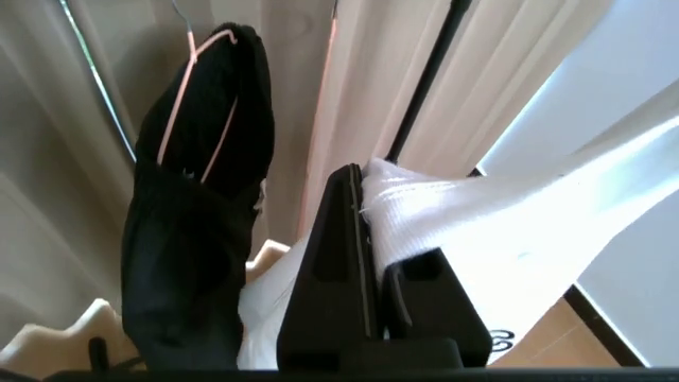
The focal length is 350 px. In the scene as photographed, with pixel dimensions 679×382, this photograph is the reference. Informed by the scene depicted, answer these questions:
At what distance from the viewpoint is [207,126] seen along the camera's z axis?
0.426 m

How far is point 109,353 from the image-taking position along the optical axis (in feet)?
3.534

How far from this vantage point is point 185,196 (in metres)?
0.343

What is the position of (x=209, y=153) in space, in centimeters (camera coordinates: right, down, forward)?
(-16.0, -4.8, 43.8)

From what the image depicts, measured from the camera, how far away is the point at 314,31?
2.110ft

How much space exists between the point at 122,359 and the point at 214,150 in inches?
39.11

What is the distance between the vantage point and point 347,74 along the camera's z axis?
0.747m

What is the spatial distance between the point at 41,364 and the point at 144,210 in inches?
44.26

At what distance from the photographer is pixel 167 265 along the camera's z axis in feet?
1.120

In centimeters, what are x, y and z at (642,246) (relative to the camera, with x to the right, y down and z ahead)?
(106.3, 19.3, 118.7)

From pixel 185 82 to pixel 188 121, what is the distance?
43mm

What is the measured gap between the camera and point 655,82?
999 mm

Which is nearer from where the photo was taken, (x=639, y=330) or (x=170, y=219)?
(x=170, y=219)

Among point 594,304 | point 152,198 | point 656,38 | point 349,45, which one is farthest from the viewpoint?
point 594,304

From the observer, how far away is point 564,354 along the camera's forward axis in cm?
133.2

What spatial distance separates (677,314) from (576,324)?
0.344m

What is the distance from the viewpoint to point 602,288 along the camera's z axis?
1.353m

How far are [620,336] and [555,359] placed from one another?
0.872 ft

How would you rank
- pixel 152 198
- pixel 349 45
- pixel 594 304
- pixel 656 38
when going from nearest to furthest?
pixel 152 198, pixel 349 45, pixel 656 38, pixel 594 304

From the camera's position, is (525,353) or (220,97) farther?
(525,353)

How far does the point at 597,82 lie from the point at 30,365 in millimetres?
1974

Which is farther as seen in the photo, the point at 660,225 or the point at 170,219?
the point at 660,225

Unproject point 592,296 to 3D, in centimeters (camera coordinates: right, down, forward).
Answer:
(104.7, 43.1, 139.7)
